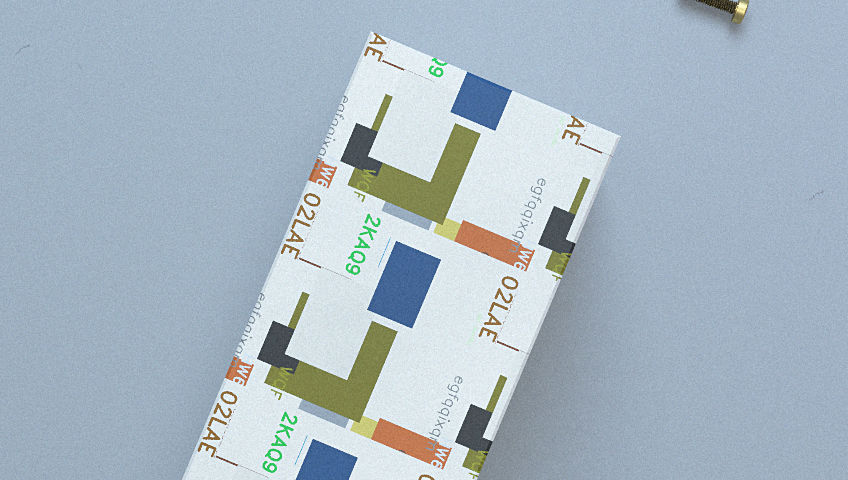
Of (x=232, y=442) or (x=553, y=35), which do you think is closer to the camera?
(x=232, y=442)

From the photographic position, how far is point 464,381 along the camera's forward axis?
1.886 feet

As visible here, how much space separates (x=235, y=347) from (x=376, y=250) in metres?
0.09

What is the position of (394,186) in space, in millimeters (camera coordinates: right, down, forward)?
(-7, -13, 575)

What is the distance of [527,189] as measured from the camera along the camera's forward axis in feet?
1.89

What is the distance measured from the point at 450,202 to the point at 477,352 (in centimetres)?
3.8

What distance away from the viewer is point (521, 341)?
57.5 cm

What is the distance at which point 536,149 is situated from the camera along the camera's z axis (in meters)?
0.57

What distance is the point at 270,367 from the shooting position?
575mm

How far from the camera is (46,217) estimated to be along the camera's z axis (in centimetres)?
65.3

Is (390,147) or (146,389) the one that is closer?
(390,147)

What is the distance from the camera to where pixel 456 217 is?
0.57 meters

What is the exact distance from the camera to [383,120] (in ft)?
1.89

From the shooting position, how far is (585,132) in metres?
0.57

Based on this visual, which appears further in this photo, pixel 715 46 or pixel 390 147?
pixel 715 46

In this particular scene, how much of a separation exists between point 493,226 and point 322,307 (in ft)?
0.15

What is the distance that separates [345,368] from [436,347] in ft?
0.08

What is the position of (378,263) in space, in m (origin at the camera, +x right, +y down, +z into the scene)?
(-0.011, 0.006, 0.575)

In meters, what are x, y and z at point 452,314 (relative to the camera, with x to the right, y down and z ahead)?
(0.007, 0.018, 0.575)

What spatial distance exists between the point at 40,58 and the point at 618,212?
16.8 cm
